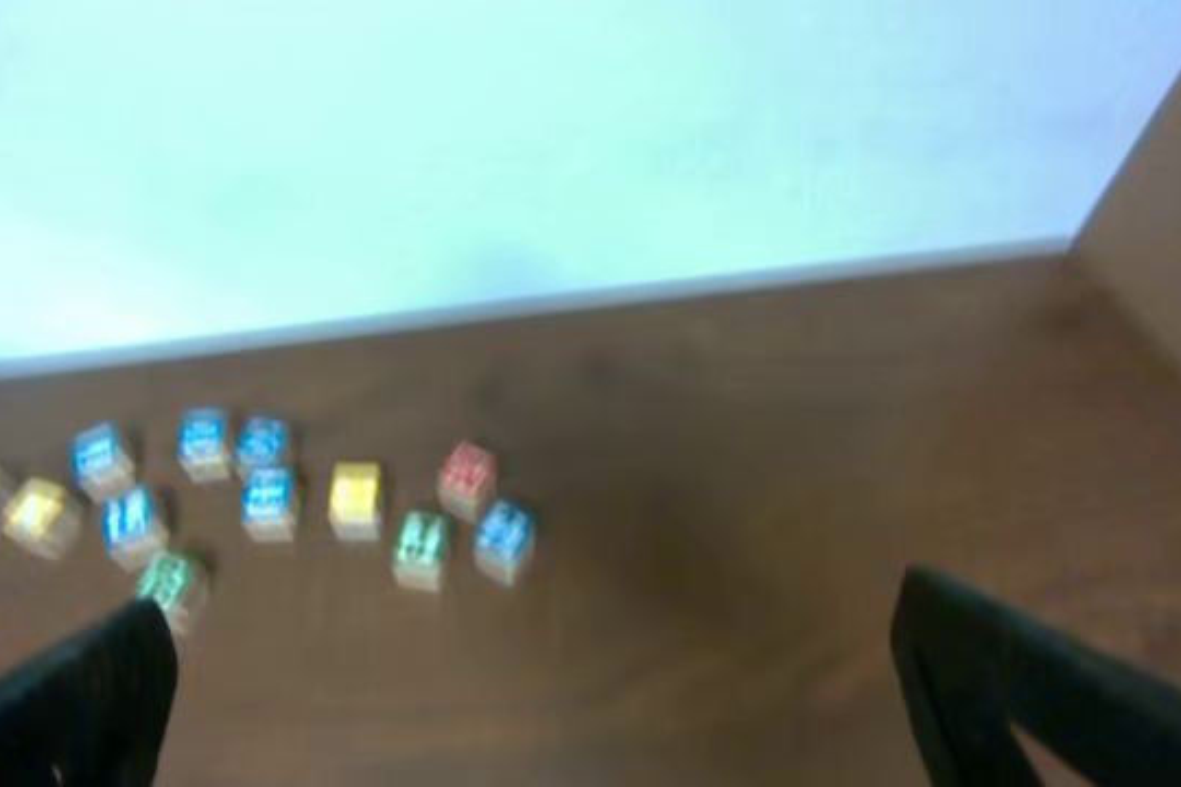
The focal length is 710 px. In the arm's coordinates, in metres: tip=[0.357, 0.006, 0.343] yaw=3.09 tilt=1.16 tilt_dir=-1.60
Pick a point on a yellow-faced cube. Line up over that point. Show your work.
Yellow-faced cube: pixel (357, 473)
Going straight down, the gripper lands: below the picture
Offset right in the picture ~ -0.126 m
Offset up in the picture ~ 0.250 m
Picture right, in the arm's axes = (cos(yaw), sin(yaw)) = (cos(3.09), sin(3.09)) = (-0.999, 0.052)
Picture up, in the arm's axes = (-sin(yaw), cos(yaw)) = (-0.052, -0.999)
Move = offset right * picture right + offset up * picture up = -0.126 * (-0.999, 0.052) + 0.250 * (-0.052, -0.999) = (0.113, -0.256) m
Goal = tip + move = (0.357, 0.006) + (0.113, -0.256) = (0.470, -0.250) m
Distance to move = sqrt(0.113**2 + (-0.256)**2) = 0.280 m
Already lined up (within 0.02 m)? 0.280 >= 0.02, so no
